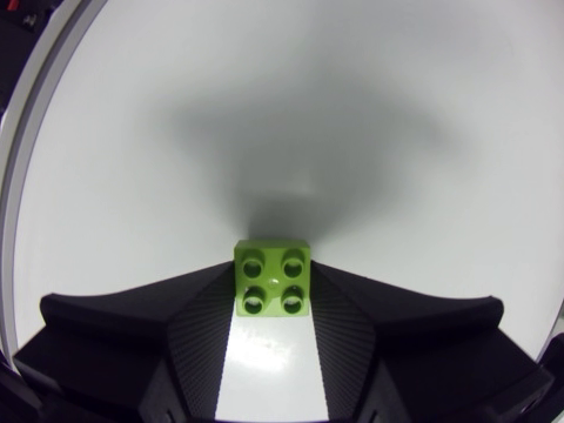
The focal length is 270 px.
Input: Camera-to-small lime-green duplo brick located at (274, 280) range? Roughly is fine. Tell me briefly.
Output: 4 inches, roughly.
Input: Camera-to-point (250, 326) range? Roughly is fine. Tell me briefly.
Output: 6 inches, roughly.
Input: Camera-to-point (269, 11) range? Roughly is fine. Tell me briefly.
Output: 5 inches, roughly.
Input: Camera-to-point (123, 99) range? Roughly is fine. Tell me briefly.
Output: 5 inches, roughly.
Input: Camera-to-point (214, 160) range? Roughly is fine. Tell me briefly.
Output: 5 inches, roughly.
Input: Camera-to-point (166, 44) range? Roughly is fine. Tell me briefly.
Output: 5 inches, roughly.
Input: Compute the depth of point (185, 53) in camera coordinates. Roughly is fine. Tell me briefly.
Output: It's 5 inches away.
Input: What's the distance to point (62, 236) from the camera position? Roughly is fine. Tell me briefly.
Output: 5 inches.
